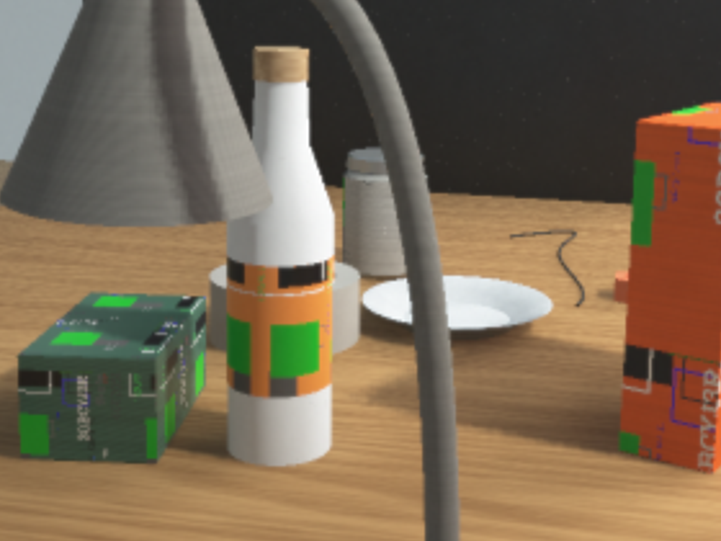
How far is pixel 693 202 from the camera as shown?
2.071ft

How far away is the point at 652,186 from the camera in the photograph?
0.643m

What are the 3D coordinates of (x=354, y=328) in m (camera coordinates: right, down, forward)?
(-0.004, 0.042, 0.877)

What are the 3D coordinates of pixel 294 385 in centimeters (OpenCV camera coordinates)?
(-3.6, 6.3, 65.8)

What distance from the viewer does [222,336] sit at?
33.90 inches

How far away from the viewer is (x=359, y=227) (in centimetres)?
105.1

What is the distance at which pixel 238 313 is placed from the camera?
65.6 cm

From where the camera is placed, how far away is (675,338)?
0.654 m

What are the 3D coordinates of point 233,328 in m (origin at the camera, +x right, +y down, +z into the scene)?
(-0.071, 0.032, 0.662)

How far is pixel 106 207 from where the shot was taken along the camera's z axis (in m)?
0.450

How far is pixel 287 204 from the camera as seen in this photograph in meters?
0.635

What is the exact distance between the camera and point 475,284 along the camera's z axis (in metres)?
0.993
